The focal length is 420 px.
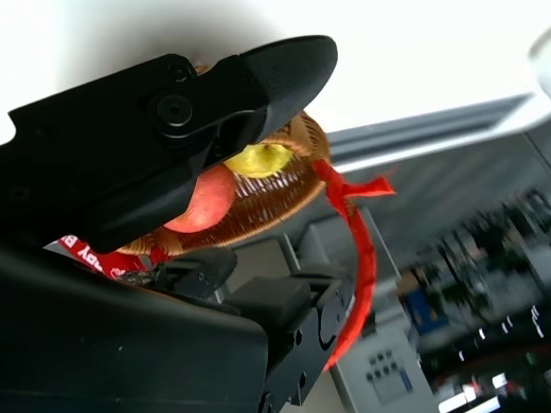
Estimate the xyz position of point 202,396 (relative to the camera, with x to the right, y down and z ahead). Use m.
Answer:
(-0.013, 0.035, 0.076)

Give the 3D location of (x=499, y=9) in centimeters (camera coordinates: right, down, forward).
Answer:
(18.8, -16.6, 34.7)

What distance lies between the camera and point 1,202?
0.215 feet

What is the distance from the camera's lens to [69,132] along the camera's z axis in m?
0.07

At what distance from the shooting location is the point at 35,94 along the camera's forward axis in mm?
266

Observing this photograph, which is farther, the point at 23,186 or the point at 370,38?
the point at 370,38

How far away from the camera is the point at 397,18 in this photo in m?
0.31

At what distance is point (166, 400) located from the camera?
0.07 m

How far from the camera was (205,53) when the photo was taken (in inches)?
11.08

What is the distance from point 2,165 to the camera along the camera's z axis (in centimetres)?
6.7

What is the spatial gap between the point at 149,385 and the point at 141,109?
5.0 centimetres

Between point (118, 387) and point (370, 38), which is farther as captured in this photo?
point (370, 38)

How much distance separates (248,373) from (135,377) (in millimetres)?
30

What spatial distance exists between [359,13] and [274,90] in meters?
0.24

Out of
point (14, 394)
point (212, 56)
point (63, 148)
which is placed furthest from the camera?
point (212, 56)

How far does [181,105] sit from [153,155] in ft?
0.04

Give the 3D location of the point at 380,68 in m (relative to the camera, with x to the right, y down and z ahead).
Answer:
(0.095, -0.125, 0.375)

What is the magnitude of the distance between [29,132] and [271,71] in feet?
0.17

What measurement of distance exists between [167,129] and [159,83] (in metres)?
0.01

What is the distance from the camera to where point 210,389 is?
77 millimetres

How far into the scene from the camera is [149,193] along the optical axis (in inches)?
3.07

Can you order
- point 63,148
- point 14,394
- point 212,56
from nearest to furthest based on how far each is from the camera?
point 14,394 → point 63,148 → point 212,56

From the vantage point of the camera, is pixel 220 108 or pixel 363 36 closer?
pixel 220 108
